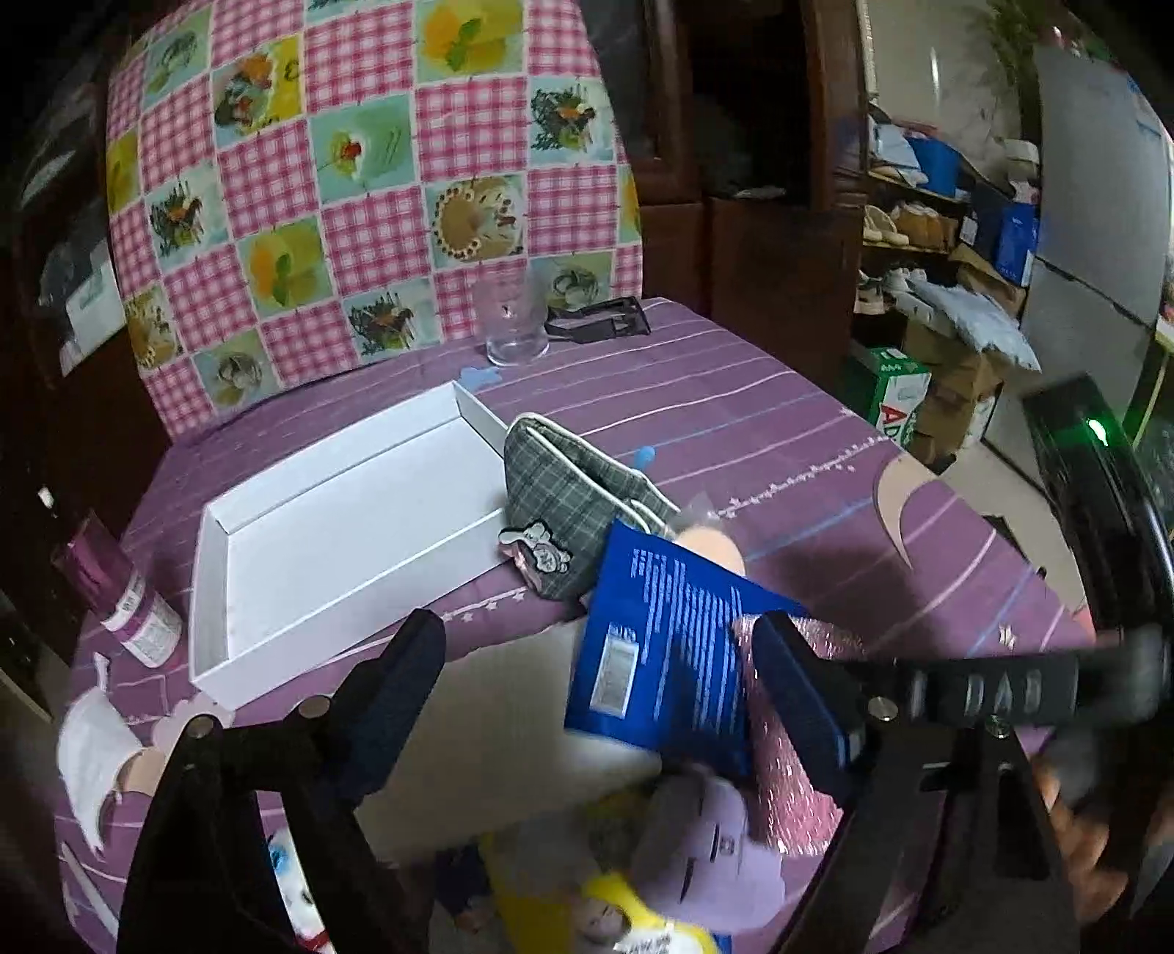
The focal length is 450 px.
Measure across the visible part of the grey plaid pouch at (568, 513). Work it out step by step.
True span ≈ 7.8 cm
Endpoints: (528, 583), (603, 454)
Span in the image = √((603 − 528)² + (583 − 454)²) = 149 px
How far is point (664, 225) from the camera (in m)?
0.576
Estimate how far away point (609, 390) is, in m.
0.423
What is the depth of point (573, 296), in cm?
59.6
